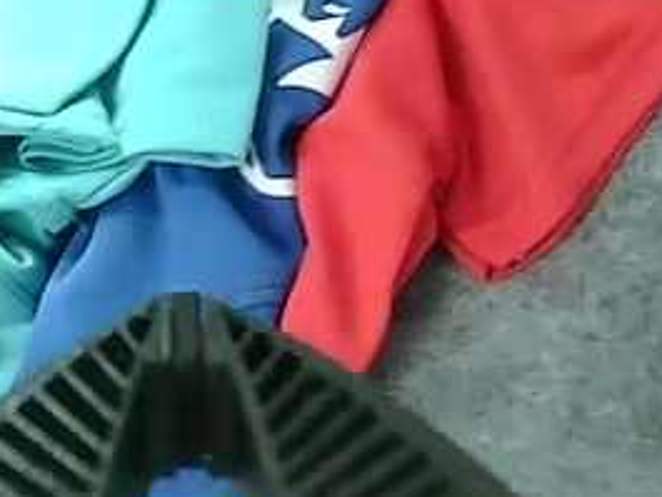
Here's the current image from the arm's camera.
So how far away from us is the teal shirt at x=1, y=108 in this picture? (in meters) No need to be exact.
0.30 meters.
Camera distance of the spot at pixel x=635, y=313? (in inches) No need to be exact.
12 inches.
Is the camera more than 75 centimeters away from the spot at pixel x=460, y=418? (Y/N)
N.
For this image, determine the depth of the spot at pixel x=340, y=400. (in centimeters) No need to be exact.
11 centimeters.
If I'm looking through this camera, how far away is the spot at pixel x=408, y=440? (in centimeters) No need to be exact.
11 centimeters.
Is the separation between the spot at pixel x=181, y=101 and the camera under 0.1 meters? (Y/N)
N.
